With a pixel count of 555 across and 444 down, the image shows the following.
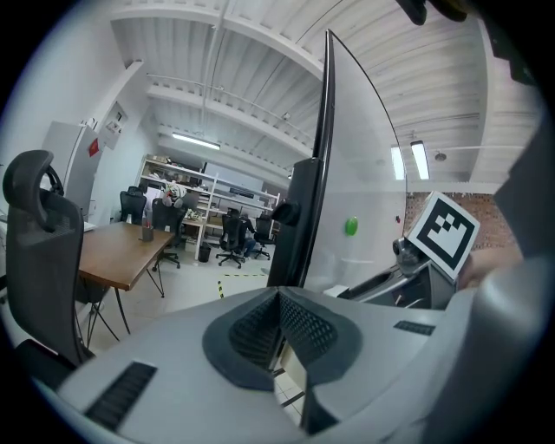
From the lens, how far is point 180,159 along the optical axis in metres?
4.014

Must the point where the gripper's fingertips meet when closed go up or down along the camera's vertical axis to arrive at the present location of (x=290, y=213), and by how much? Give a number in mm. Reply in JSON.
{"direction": "up", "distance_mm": 60}

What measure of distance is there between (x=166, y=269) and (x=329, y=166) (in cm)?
265.7

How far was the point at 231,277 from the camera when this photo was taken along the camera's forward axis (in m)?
2.260

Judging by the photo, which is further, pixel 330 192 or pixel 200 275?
pixel 200 275

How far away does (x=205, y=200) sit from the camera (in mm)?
3498

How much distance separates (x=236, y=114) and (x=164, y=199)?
2.036 meters

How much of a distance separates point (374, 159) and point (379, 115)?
11.03 inches

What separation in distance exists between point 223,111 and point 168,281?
307.3cm

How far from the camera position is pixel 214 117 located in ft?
7.773

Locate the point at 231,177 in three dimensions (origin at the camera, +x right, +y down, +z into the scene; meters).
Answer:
(-1.727, -1.622, 4.627)

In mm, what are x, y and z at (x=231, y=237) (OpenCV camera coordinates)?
(-982, 355, 2690)

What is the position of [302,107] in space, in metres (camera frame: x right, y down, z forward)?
(0.417, -1.968, 1.830)

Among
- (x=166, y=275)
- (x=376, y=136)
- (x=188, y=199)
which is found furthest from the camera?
(x=188, y=199)

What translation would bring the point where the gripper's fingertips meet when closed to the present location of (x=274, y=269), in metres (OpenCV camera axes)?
(-0.012, 0.006, 0.043)

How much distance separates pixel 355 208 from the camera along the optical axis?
0.227m

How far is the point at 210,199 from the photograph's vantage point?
343.2cm

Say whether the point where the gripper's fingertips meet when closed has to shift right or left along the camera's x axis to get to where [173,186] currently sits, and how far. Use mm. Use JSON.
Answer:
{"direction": "left", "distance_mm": 1502}

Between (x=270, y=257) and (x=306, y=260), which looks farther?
(x=270, y=257)

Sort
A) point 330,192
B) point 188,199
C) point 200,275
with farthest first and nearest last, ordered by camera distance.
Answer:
1. point 188,199
2. point 200,275
3. point 330,192

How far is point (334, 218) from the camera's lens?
0.186m

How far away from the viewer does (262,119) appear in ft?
7.628

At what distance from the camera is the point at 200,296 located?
1506 millimetres

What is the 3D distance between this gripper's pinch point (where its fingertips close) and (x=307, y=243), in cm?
4.8

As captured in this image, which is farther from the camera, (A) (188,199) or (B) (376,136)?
(A) (188,199)

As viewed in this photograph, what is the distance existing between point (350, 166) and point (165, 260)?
296.7 centimetres

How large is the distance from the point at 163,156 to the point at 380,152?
14.767 feet
